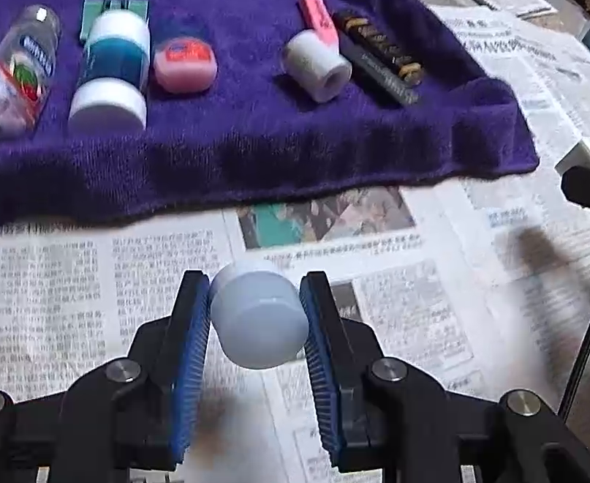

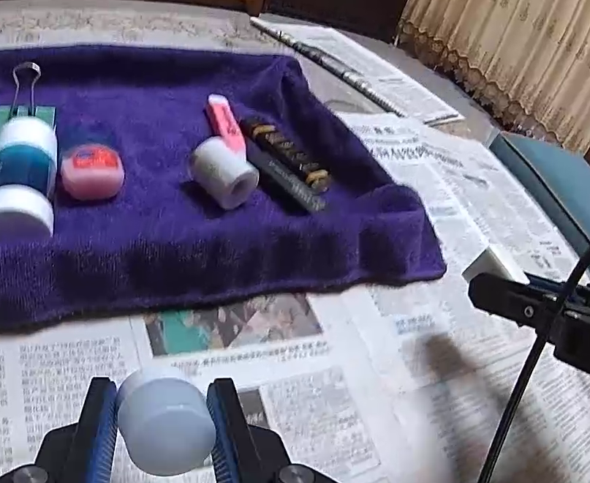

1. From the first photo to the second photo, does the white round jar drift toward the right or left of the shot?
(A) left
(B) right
(A)
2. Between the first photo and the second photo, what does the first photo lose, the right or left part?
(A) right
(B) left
(A)
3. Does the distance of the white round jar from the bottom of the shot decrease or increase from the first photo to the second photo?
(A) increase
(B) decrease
(B)
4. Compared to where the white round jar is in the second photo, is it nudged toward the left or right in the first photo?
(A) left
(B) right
(B)
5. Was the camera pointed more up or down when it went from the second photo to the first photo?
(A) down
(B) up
(A)
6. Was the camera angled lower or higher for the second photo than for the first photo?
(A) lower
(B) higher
(B)
